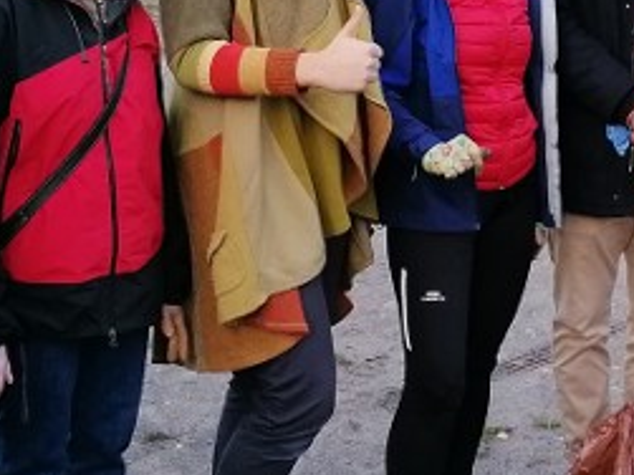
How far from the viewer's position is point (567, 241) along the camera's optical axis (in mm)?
3762

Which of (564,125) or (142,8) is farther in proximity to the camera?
(564,125)

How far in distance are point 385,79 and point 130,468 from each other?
1.70 meters

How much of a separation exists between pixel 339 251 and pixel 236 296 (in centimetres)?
41

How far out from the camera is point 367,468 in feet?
14.5

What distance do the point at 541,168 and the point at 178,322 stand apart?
0.92m

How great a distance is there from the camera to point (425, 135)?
10.5ft

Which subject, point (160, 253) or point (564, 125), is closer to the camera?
point (160, 253)

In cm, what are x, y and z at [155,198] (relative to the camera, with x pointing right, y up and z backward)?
(-32, 8, -304)

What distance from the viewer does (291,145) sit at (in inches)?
123

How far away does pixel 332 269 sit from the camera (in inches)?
133

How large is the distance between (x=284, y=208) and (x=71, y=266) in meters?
0.44

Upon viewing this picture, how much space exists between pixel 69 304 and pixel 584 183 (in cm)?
135

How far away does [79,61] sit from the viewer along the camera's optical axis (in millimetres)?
2894

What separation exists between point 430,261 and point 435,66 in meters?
0.43

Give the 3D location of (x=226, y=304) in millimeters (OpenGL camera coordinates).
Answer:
(-177, -132, -3047)

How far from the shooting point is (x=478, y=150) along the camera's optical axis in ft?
10.5

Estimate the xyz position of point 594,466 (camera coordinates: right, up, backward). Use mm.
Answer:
(675, -556, -3622)

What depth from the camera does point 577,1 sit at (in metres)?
3.61

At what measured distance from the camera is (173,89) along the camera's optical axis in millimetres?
3124

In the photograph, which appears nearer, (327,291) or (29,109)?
(29,109)
